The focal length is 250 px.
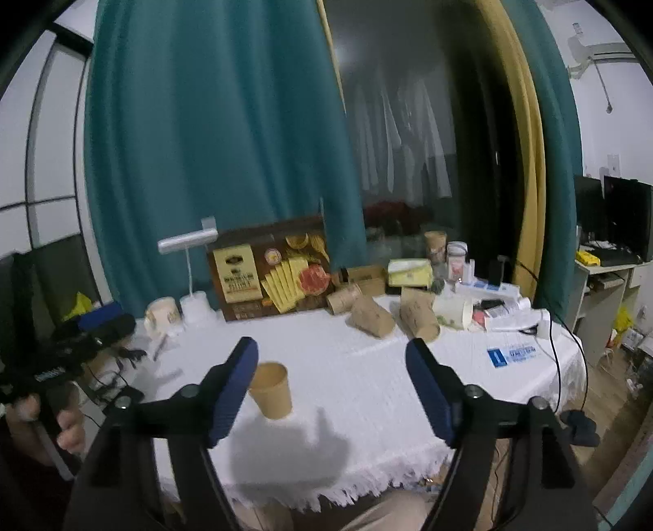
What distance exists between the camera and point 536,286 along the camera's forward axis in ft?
2.811

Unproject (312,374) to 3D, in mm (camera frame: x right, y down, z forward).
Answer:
(-37, 192, 450)

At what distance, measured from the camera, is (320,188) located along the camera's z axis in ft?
2.279

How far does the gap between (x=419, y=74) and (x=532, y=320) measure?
4.795ft

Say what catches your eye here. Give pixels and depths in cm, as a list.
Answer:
- cup (272, 390): 32.1 cm
- blue card (512, 353): 37.3 cm

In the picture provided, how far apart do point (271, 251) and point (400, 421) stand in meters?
0.495

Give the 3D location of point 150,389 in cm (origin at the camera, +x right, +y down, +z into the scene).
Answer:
(-39.6, 25.3, 39.7)

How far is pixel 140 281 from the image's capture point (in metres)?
0.694

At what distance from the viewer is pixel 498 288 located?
1.865ft

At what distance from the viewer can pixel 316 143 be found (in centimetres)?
63.0

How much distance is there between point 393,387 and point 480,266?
1.047 m

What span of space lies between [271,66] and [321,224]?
53.5 cm

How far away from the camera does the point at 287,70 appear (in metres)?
0.543

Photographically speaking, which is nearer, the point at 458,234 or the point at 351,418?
the point at 351,418

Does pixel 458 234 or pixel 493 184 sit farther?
pixel 458 234

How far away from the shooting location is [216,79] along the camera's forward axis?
1.705 ft

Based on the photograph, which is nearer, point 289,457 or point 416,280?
point 289,457

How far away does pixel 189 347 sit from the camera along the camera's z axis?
558mm
